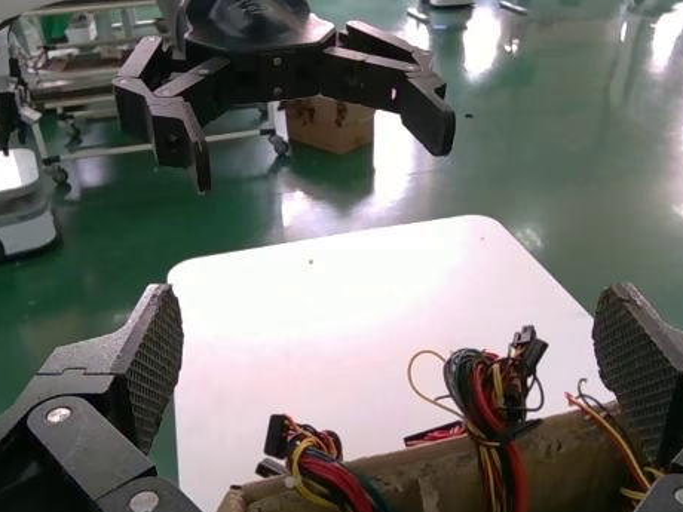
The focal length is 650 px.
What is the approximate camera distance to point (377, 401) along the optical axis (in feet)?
2.564

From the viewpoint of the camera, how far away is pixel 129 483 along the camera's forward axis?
8.5cm

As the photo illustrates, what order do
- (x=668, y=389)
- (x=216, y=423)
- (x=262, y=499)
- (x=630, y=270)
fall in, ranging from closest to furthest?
(x=668, y=389) < (x=262, y=499) < (x=216, y=423) < (x=630, y=270)

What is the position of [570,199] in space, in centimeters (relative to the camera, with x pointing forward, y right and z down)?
(243.9, 86.3, -21.2)

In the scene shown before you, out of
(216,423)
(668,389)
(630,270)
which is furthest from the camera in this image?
(630,270)

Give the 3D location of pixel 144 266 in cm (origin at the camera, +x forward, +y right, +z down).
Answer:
(207.1, -62.9, 3.4)

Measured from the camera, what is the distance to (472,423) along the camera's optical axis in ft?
1.288

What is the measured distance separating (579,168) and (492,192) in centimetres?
43.6

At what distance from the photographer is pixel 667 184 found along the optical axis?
2493 mm

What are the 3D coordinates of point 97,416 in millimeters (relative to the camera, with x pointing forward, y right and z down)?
(99, -38, 25)

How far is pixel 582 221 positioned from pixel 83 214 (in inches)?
71.09

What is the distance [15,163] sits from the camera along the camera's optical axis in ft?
7.006

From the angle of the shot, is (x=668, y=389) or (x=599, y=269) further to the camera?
(x=599, y=269)

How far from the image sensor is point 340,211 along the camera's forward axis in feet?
7.877

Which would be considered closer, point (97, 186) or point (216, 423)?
point (216, 423)

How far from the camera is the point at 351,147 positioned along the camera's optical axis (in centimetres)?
289.9

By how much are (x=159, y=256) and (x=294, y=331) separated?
52.81 inches

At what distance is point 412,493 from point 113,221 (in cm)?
213.9

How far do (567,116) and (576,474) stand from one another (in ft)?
9.650

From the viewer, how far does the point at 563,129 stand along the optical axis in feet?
9.783

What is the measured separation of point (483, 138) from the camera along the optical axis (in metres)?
2.915

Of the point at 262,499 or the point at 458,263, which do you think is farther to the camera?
the point at 458,263

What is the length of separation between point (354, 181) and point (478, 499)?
224.6 centimetres
